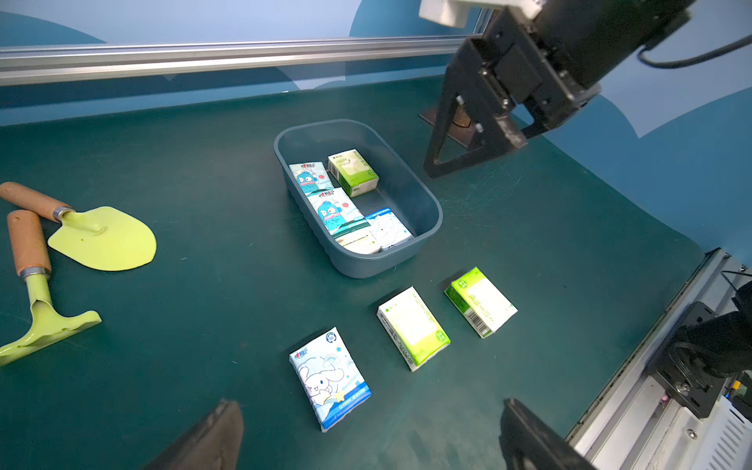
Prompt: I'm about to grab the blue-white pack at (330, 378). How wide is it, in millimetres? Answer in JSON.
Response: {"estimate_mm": 49}

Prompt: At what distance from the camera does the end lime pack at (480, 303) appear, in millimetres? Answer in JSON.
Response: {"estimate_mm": 317}

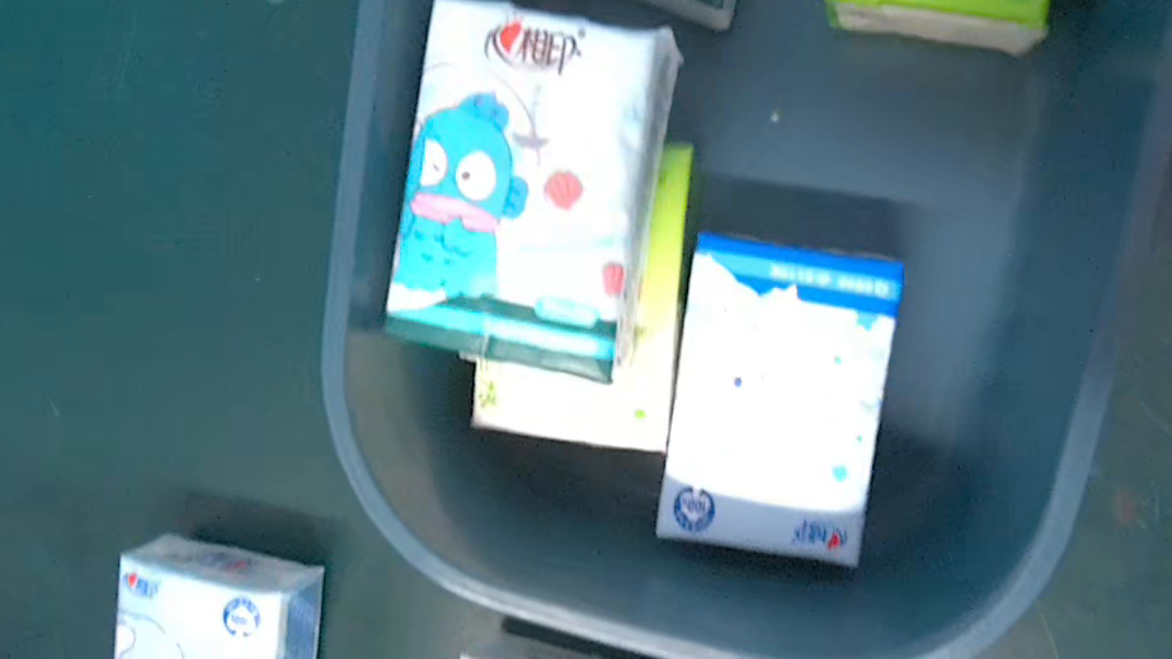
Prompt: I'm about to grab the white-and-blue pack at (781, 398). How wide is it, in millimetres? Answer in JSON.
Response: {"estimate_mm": 53}

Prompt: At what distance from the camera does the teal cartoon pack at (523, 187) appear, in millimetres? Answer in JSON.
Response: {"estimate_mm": 190}

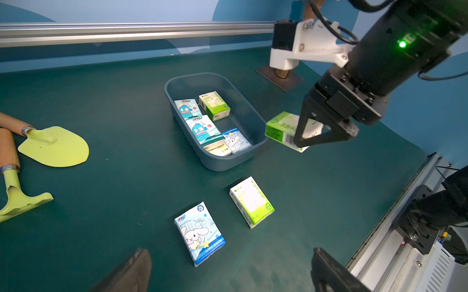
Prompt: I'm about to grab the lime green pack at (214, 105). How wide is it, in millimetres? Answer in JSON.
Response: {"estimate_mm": 77}

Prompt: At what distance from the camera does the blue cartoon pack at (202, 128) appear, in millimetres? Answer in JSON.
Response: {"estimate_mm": 332}

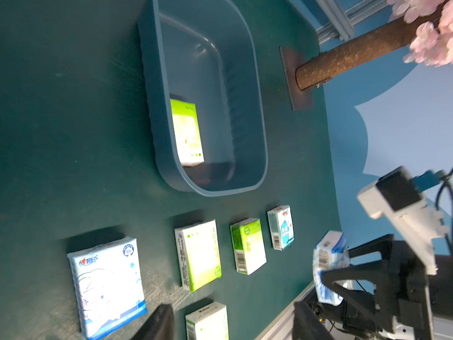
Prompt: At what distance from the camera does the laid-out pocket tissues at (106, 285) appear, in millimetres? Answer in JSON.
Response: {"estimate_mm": 185}

